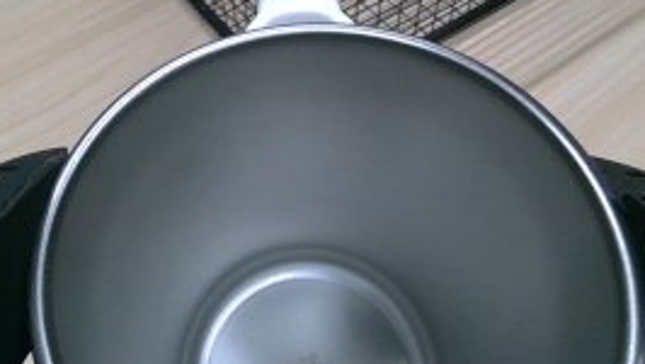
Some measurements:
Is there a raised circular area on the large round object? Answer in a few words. Yes, there is.
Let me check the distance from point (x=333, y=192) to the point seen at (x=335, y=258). 0.017 meters
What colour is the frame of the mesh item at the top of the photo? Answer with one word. Black
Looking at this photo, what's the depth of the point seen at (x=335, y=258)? 0.115 meters
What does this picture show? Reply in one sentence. A close-up of a round grey pan-like object with a shiny rim, over a light wood-grain surface with part of a black mesh item behind it and dark gripper parts at the sides.
